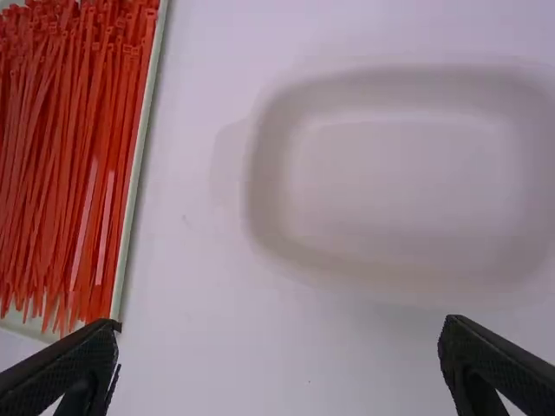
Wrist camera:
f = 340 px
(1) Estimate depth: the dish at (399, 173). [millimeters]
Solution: Approximately 233 millimetres.
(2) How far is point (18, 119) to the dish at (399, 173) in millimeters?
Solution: Approximately 395 millimetres.
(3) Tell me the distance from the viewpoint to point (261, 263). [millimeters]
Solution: Approximately 265 millimetres.
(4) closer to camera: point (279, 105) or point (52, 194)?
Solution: Point (279, 105).
